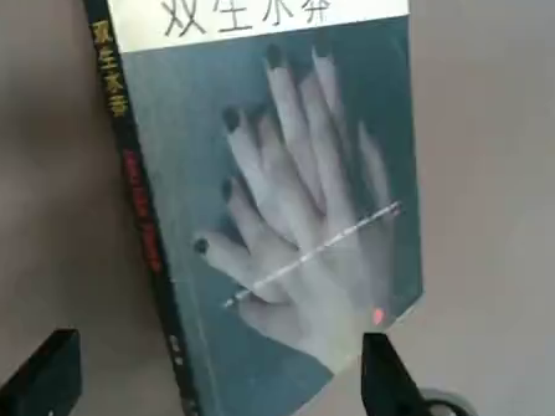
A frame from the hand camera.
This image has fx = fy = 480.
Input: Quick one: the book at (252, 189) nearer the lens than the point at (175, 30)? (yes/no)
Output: No.
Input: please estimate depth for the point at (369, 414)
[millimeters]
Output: Somewhere near 132 millimeters.
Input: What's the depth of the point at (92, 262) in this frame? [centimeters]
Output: The camera is 18.7 centimeters from the point at (92, 262).
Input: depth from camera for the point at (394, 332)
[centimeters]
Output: The camera is 30.5 centimeters from the point at (394, 332).
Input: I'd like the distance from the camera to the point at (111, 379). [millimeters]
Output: It's roughly 201 millimeters from the lens.
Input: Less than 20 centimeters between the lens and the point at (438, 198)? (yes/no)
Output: No.
